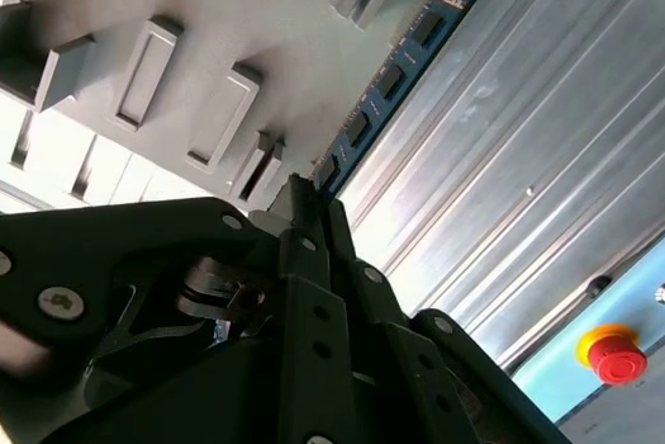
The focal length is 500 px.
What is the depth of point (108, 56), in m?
0.266
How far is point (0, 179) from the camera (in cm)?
31.6
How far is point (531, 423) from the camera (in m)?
0.101
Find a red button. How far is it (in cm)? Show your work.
Pixel: (617, 360)
Endpoints: (599, 377), (632, 344)
Span in the image = √((632 - 599)² + (377 - 344)²) = 47 px
True span ≈ 2.7 cm
Depth = focal length × true span / span in the image = 500 × 2.7 / 47 = 28.7 cm
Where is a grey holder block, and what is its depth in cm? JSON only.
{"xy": [17, 74], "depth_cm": 25.3}
